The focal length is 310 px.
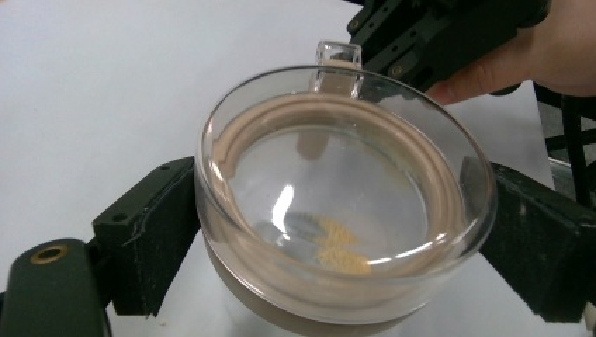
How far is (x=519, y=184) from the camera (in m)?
0.081

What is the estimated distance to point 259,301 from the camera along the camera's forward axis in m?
0.074

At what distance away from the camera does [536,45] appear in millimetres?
142

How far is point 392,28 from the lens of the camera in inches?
6.35

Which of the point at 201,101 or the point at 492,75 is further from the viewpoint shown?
the point at 201,101

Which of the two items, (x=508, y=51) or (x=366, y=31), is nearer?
(x=508, y=51)

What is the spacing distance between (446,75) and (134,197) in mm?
142

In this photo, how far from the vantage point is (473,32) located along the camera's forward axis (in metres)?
0.130

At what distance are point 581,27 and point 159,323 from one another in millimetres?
238

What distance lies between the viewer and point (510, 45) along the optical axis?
0.143 m

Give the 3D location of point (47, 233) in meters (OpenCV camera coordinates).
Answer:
(-0.133, 0.035, 0.161)

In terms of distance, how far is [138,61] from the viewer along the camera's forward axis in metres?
0.254

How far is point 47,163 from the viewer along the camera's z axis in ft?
0.612

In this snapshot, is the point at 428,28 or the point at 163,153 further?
the point at 163,153

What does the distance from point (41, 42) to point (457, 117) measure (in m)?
0.356

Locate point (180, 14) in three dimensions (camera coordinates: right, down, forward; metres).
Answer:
(-0.116, -0.154, 0.304)

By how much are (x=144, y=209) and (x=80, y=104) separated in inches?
7.84
